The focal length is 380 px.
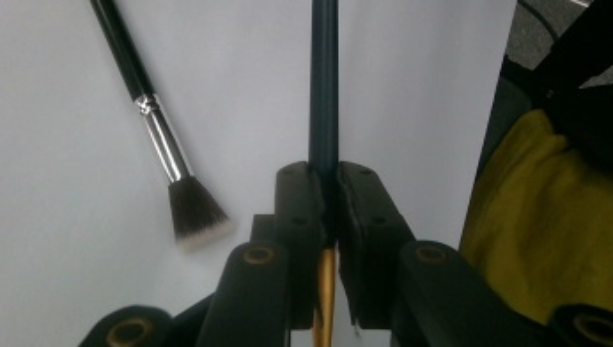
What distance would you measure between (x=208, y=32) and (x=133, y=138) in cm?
6.9

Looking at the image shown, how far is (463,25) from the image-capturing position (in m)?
0.230

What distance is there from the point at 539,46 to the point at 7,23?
1.033m

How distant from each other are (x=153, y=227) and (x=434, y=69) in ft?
0.564

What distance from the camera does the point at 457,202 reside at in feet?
0.670

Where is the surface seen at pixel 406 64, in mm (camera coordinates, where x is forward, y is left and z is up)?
(217, -56, 61)

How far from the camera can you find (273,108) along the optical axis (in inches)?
7.82

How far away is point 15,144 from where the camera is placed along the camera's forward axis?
17.2cm

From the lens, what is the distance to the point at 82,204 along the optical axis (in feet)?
0.563

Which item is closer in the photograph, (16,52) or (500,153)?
(16,52)

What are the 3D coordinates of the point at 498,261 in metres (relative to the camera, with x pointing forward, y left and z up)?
(0.270, -0.132, -0.060)

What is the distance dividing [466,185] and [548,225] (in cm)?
11.7

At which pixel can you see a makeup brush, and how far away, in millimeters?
(153,126), 176 millimeters

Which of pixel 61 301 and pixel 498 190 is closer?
pixel 61 301

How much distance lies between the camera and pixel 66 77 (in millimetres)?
183

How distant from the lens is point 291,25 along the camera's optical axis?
0.212 m

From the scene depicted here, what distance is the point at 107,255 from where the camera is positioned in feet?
0.554

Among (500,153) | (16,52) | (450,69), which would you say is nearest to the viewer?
(16,52)
